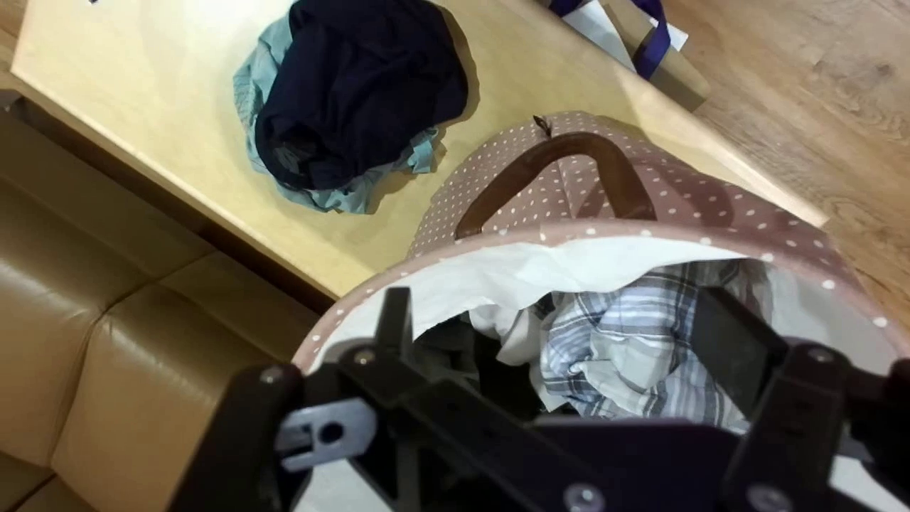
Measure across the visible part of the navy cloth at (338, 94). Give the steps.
Actual size ≈ 22.5 cm
Endpoints: (269, 94), (466, 94)
Apparent size = 466 − 269 = 197 px
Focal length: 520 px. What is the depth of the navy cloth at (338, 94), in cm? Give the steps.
Distance = focal length × actual size ÷ apparent size = 520 × 22.5 ÷ 197 = 59.4 cm
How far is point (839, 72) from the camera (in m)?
0.989
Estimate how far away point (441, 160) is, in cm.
71.2
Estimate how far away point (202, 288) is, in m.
1.099
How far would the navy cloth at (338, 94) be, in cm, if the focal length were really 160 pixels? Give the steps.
Distance = focal length × actual size ÷ apparent size = 160 × 22.5 ÷ 197 = 18.3 cm
